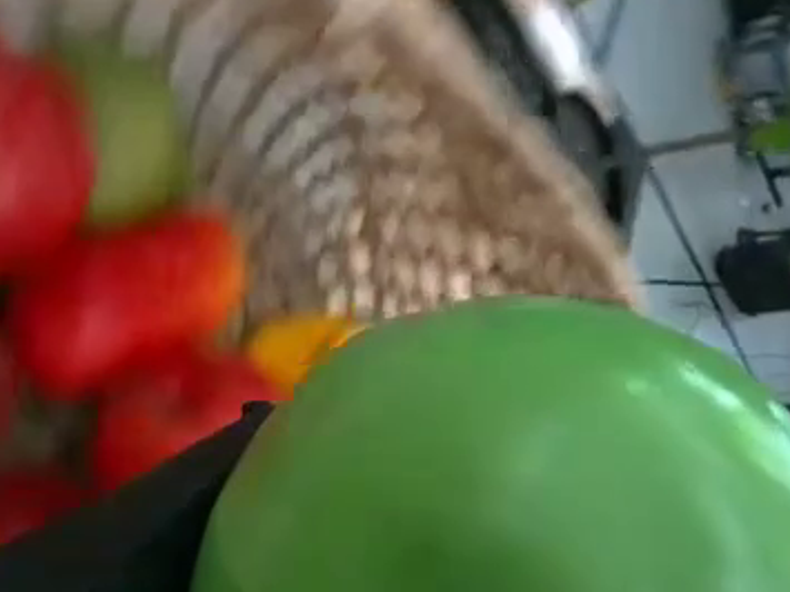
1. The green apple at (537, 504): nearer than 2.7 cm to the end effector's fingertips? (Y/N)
N.
